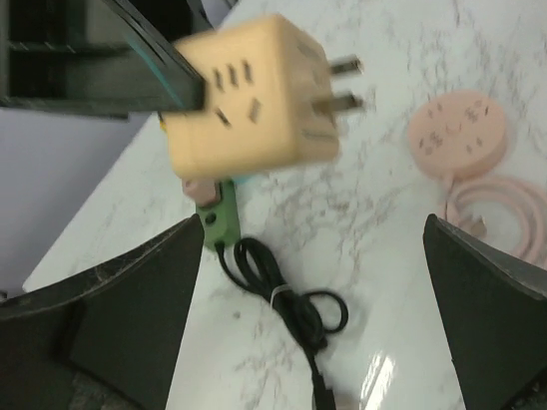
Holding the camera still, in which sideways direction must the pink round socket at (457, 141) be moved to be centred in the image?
Left.
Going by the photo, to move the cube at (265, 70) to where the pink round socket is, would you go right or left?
Right.
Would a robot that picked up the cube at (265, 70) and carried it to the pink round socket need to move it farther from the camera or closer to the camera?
Farther.
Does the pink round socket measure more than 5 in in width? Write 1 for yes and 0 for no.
0
